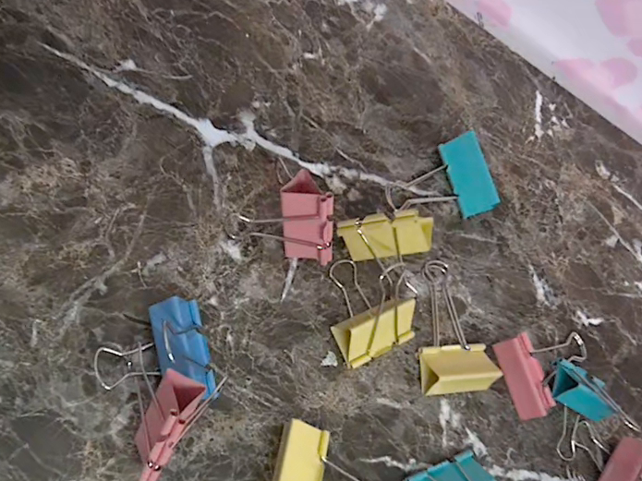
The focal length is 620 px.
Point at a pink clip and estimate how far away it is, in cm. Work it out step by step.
Pixel: (179, 402)
Endpoints: (143, 466), (191, 378)
Apparent size = sqrt((191 - 143)^2 + (466 - 378)^2) = 100 px
Real size: about 4.6 cm
Depth = focal length * real size / apparent size = 620 * 4.6 / 100 = 28.5 cm
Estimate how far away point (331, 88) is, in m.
0.412
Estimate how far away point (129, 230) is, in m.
0.336
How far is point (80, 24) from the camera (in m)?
0.351
